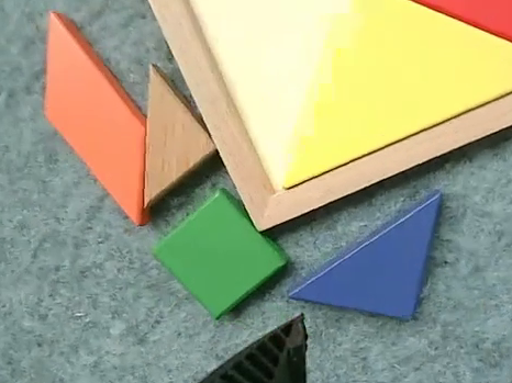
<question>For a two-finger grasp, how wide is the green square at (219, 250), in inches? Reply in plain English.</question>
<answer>The real-world width of the green square at (219, 250) is close to 1.4 in.</answer>
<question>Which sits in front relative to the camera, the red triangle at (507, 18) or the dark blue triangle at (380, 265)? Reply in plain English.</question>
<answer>Of the dark blue triangle at (380, 265) and the red triangle at (507, 18), the one nearer the lens is the red triangle.</answer>
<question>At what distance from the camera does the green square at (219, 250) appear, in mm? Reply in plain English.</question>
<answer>Seen from the camera, the green square at (219, 250) lies at a depth of 176 mm.</answer>
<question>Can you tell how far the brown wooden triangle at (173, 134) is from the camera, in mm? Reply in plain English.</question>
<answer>The z-distance from the camera to the brown wooden triangle at (173, 134) is 166 mm.</answer>
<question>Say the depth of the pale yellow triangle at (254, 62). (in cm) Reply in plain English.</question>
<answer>The camera sees the pale yellow triangle at (254, 62) at a depth of 16.3 cm.</answer>
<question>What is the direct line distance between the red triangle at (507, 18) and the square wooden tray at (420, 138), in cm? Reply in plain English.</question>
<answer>The vector from the red triangle at (507, 18) to the square wooden tray at (420, 138) has a length of 4.2 cm.</answer>
